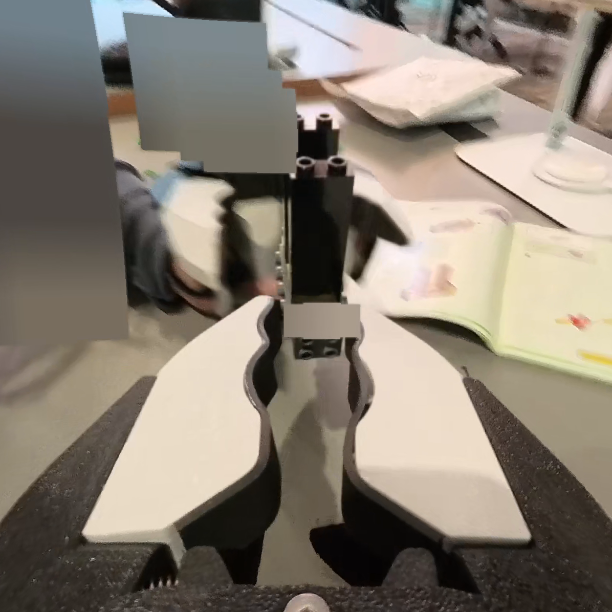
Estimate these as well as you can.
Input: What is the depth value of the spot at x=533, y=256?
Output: around 34.6 centimeters
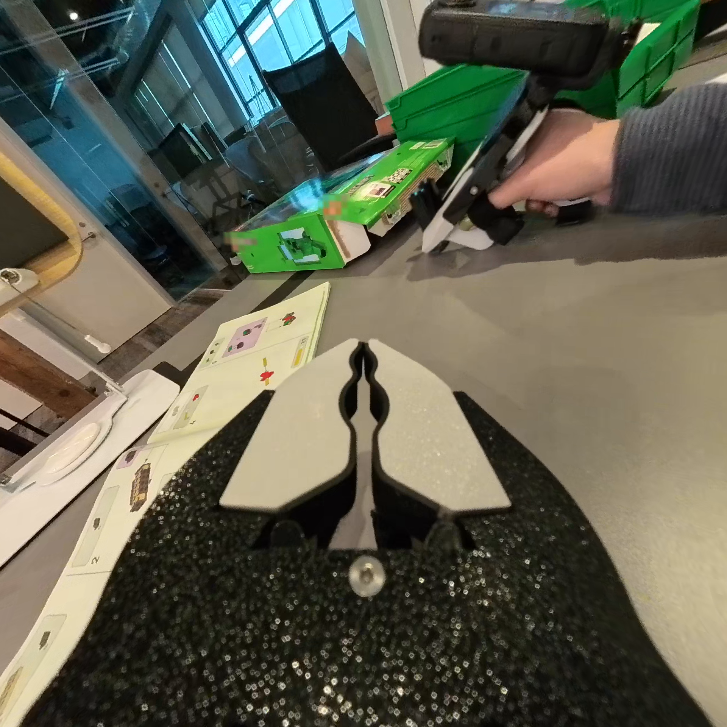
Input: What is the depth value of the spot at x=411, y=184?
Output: around 36.8 centimeters
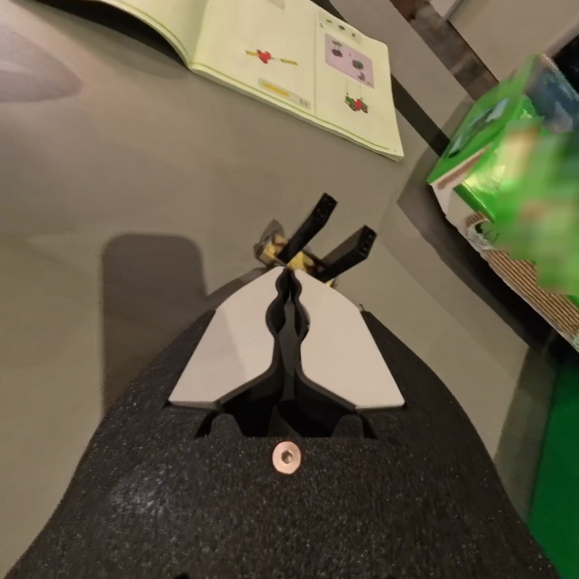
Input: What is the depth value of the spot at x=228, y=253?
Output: around 15.0 centimeters
